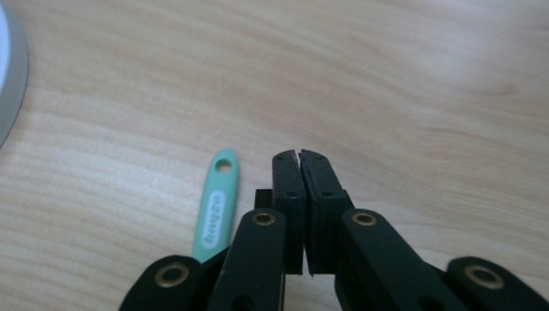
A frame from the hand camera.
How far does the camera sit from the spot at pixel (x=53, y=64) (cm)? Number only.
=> 15.3
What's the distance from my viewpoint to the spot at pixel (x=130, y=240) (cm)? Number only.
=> 12.1
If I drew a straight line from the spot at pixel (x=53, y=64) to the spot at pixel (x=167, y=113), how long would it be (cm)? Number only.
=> 7.2
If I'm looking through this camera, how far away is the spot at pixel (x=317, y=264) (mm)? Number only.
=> 77
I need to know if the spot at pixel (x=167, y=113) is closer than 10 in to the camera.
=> Yep.
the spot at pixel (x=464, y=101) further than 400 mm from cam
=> Nope.
